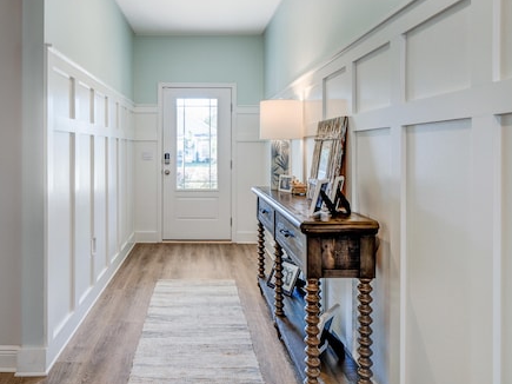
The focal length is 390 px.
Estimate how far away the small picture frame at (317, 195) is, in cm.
179.9
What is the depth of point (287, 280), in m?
2.779
